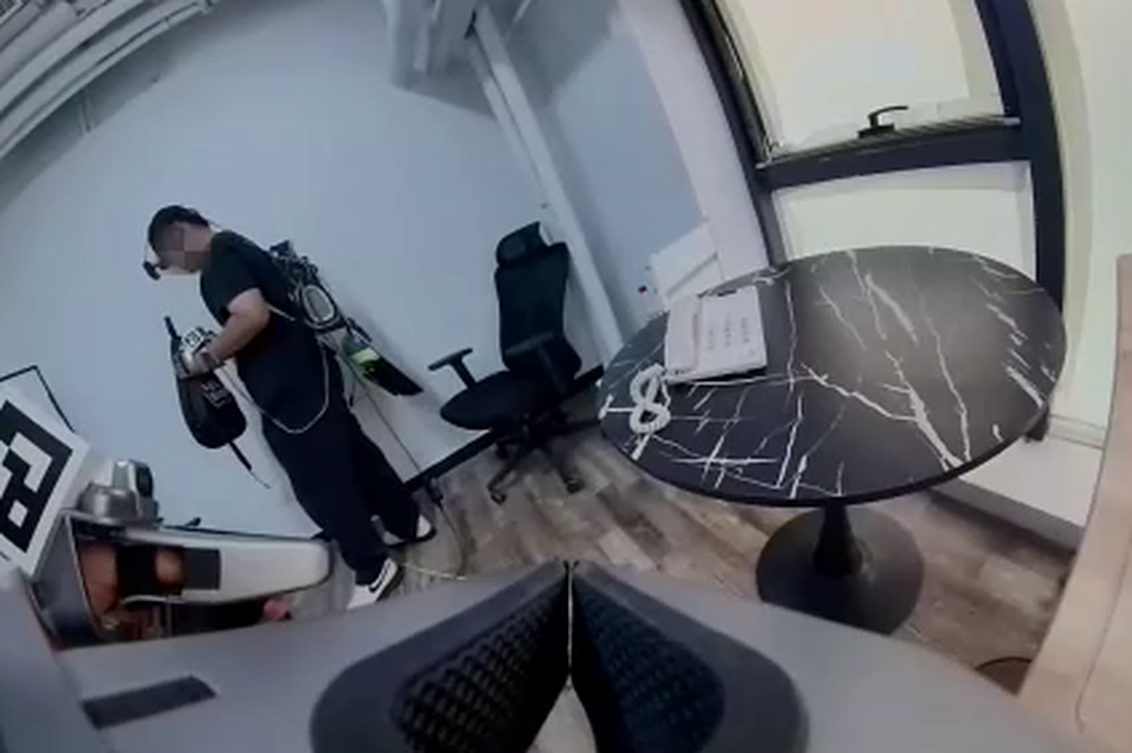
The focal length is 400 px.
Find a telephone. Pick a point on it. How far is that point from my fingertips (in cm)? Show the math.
Where the fingertips would meet: pixel (552, 566), depth ~ 10.7 cm
Telephone: pixel (714, 337), depth ~ 65.7 cm
Forward = object depth - fingertip depth = 65.7 - 10.7 = 55.0 cm
Right of the fingertips ~ 23.6 cm
Down from the fingertips ~ -11.9 cm
Straight-line distance = sqrt(forward**2 + right**2 + down**2) = sqrt(55.0**2 + 23.6**2 + (-11.9)**2) = 61.0 cm
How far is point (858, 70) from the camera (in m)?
0.826
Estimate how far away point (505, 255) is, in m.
1.945
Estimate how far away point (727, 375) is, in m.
0.621
